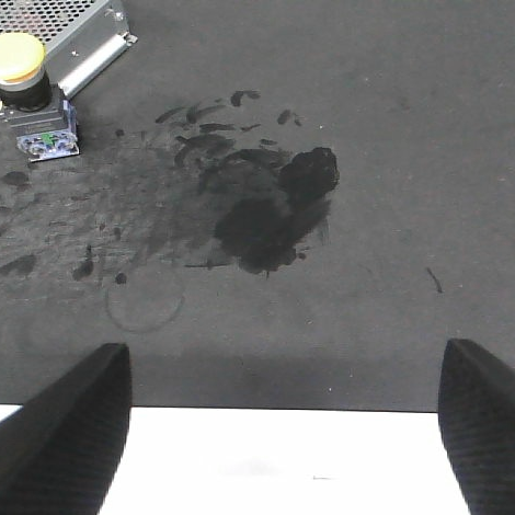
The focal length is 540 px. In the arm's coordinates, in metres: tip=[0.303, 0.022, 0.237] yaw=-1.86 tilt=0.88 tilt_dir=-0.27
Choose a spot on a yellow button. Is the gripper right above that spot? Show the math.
Yellow button: pixel (10, 57)
Going straight down, the gripper lands at: (286, 466)
Offset right in the picture ≈ -0.160 m
Offset up in the picture ≈ 0.213 m
Picture right, in the arm's axes = (cos(yaw), sin(yaw)) = (cos(-1.86), sin(-1.86)) = (-0.285, -0.958)
Picture up, in the arm's axes = (-sin(yaw), cos(yaw)) = (0.958, -0.285)
Move = offset right · picture right + offset up · picture up = -0.160 · (-0.285, -0.958) + 0.213 · (0.958, -0.285) = (0.250, 0.093) m
Goal = tip + move = (0.303, 0.022) + (0.250, 0.093) = (0.553, 0.115) m
Distance to move = √(0.250² + 0.093²) = 0.267 m
Lined up (within 0.02 m)? 0.267 ≥ 0.02, so no
